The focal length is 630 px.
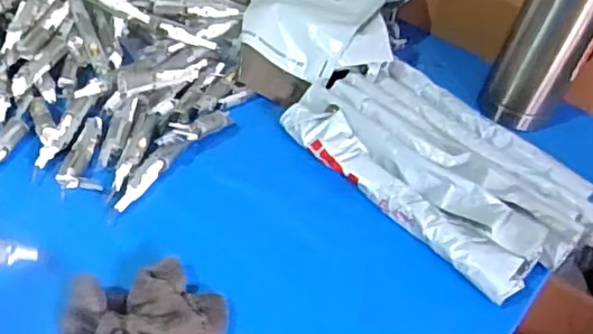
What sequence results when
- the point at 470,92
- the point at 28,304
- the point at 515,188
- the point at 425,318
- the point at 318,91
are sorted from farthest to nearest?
1. the point at 470,92
2. the point at 318,91
3. the point at 515,188
4. the point at 425,318
5. the point at 28,304

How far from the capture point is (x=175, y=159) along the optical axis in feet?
1.953

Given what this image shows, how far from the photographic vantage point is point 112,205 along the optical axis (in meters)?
0.545

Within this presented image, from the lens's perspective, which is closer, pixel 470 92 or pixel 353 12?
pixel 353 12

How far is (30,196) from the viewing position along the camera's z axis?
54.2 centimetres

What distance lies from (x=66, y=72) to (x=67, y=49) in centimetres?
2.7

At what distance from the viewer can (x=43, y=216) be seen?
1.740ft

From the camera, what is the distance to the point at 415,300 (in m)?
0.542

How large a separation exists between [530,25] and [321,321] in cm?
38.3

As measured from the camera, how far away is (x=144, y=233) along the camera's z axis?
535mm

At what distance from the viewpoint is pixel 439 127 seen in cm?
68.2

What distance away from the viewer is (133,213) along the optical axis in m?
0.547

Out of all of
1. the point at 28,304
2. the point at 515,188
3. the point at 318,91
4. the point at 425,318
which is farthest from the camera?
the point at 318,91

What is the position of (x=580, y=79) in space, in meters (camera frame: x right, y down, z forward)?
(0.313, -0.099, 0.765)

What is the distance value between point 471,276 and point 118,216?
30.5 centimetres

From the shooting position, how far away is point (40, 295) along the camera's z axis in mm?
468

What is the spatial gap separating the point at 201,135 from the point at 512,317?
31.4 cm

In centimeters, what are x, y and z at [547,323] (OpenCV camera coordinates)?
(34.2, 21.7, 93.6)

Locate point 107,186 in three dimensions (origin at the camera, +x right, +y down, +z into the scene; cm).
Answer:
(-17.3, 1.8, 55.8)

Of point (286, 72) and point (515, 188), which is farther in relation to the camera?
point (286, 72)

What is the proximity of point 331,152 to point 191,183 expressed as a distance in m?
0.141

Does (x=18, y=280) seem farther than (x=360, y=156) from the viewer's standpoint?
No

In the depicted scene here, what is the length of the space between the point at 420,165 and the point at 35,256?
1.153 ft
